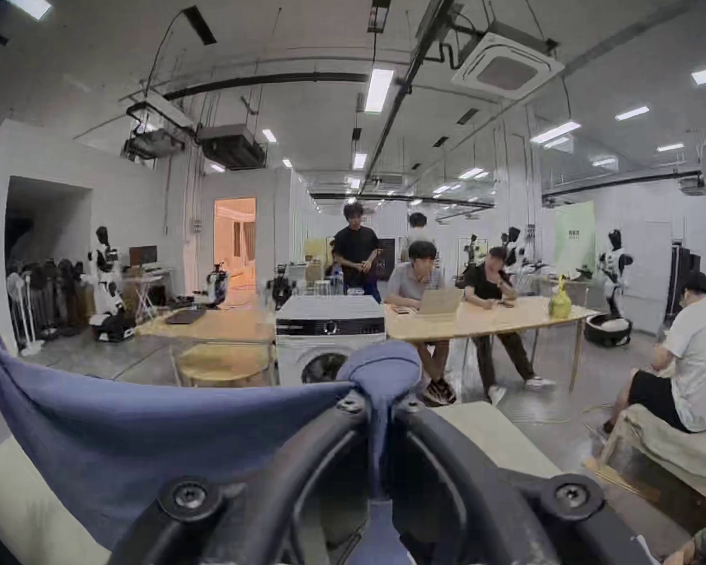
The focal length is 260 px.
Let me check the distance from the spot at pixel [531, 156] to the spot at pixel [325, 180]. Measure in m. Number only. 6.15
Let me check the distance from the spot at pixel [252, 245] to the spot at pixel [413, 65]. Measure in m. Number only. 5.22
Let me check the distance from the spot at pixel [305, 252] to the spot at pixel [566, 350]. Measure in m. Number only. 6.78
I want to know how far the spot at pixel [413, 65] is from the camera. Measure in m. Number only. 2.60
